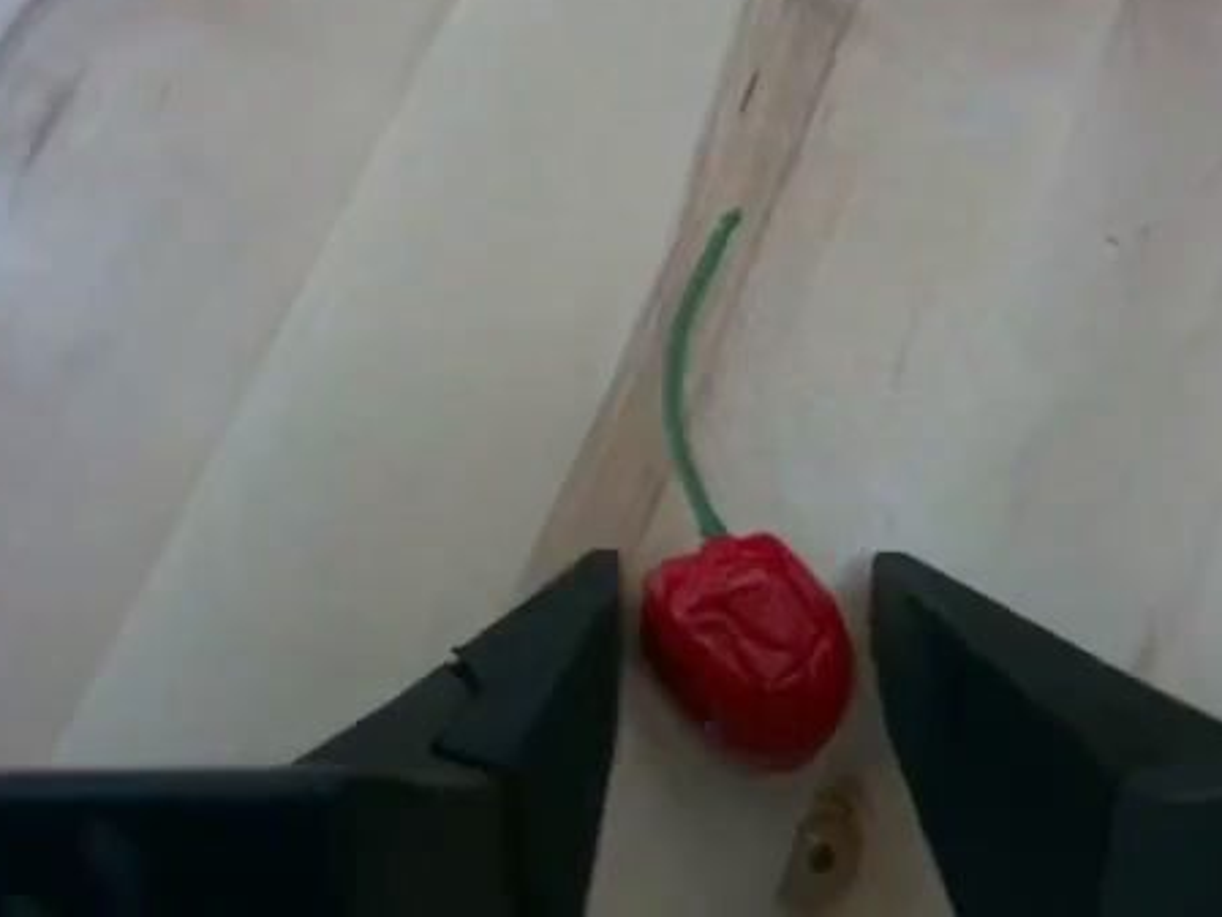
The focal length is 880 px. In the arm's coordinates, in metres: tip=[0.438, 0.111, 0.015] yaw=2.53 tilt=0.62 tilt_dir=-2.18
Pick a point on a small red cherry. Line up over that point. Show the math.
Small red cherry: at (741, 651)
Where the gripper would land: (750, 589)
Gap right in the picture ≈ -0.001 m
Gap up in the picture ≈ -0.008 m
Picture right, in the arm's axes = (cos(yaw), sin(yaw)) = (cos(2.53), sin(2.53)) = (-0.819, 0.574)
Picture up, in the arm's axes = (-sin(yaw), cos(yaw)) = (-0.574, -0.819)
Move = gap right * picture right + gap up * picture up = -0.001 * (-0.819, 0.574) + (-0.008) * (-0.574, -0.819) = (0.005, 0.006) m
Goal = tip + move = (0.438, 0.111) + (0.005, 0.006) = (0.443, 0.117) m
Length of the move = sqrt(0.005^2 + 0.006^2) = 0.008 m
Lined up before moving (within 0.02 m)? 0.008 < 0.02, so yes
